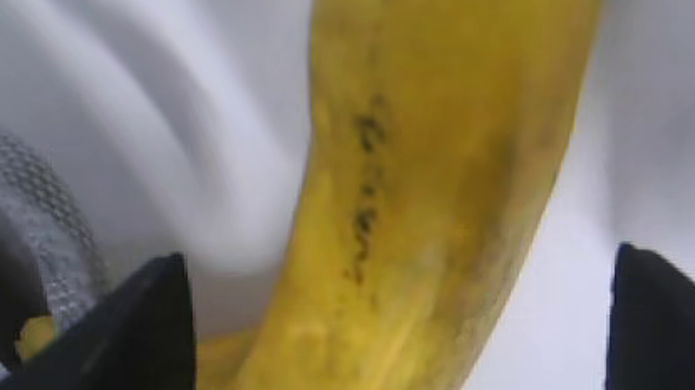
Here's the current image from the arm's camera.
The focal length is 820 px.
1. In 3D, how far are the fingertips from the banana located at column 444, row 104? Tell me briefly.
Straight-line range from the fingertips to the banana: 3.5cm.
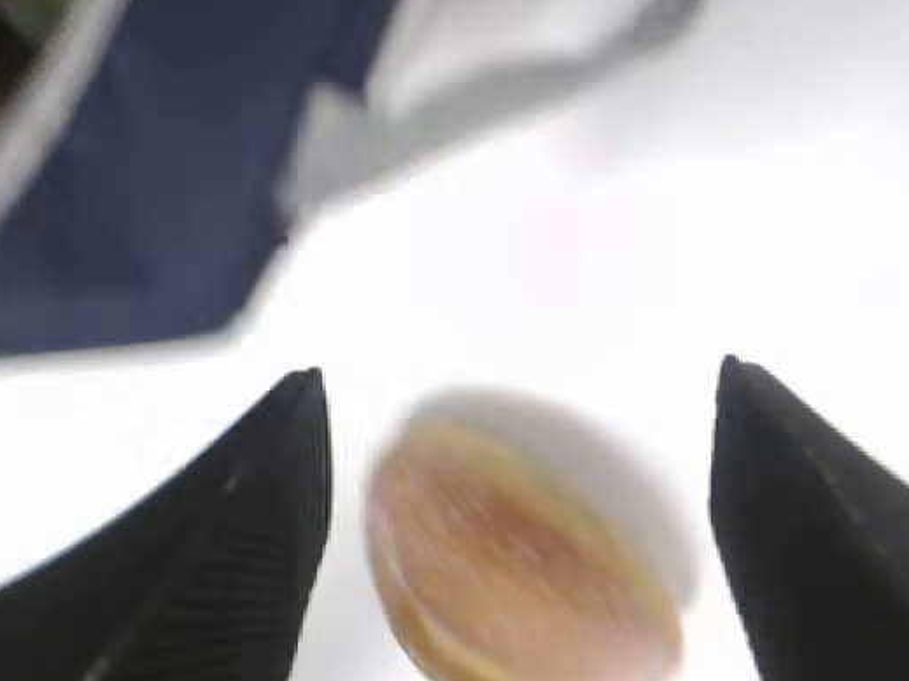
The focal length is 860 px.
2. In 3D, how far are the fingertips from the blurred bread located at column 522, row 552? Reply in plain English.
Straight-line range from the fingertips to the blurred bread located at column 522, row 552: 15.0cm.
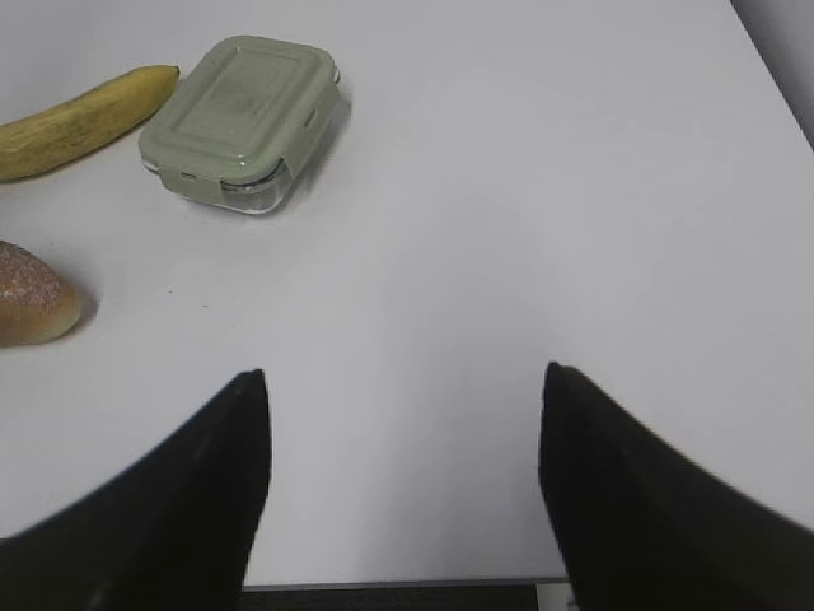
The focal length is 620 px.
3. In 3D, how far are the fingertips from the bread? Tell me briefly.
Straight-line range from the fingertips to the bread: 32.6cm.
